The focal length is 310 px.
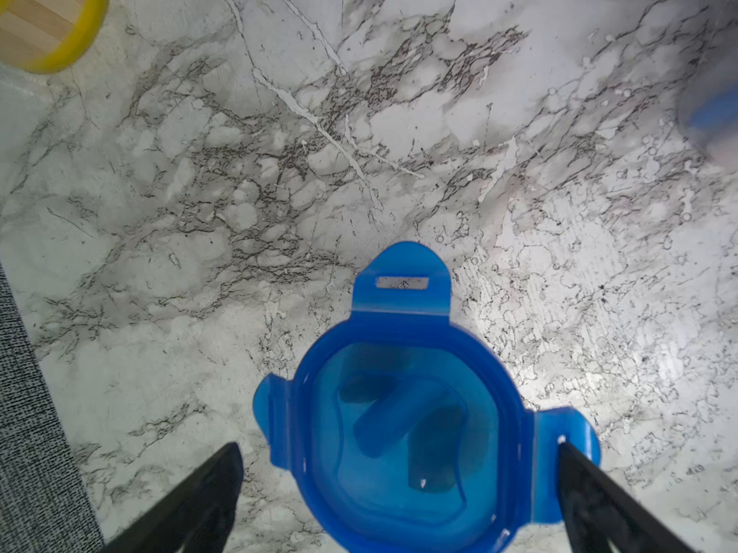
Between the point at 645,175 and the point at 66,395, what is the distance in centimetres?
54.1

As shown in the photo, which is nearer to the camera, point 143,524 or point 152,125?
point 143,524

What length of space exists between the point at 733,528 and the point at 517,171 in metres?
0.277

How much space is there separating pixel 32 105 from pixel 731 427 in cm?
62.5

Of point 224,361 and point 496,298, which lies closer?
point 496,298

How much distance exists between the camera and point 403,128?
234mm

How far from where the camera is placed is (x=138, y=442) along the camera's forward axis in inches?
12.56

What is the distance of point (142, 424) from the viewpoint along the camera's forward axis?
0.317 metres

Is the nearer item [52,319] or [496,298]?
[496,298]

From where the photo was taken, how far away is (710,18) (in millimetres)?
182

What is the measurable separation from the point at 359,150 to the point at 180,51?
177 millimetres

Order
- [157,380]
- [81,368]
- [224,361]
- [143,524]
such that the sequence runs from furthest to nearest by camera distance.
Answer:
1. [81,368]
2. [157,380]
3. [224,361]
4. [143,524]

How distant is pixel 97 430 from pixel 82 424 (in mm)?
18

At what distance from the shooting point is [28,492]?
0.367 metres

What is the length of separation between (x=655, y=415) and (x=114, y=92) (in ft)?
1.639

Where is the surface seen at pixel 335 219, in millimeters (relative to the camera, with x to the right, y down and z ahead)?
(-25, -42, 252)

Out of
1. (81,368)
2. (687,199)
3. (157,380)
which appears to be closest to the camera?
(687,199)

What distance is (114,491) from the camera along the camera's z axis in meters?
0.332

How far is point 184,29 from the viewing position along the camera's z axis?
27.3 centimetres

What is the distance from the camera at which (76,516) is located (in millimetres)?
349

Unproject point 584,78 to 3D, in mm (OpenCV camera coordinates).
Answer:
(145, -124, 201)

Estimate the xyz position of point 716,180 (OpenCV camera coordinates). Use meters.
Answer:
(0.224, -0.058, 0.186)

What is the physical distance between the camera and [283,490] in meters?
0.282
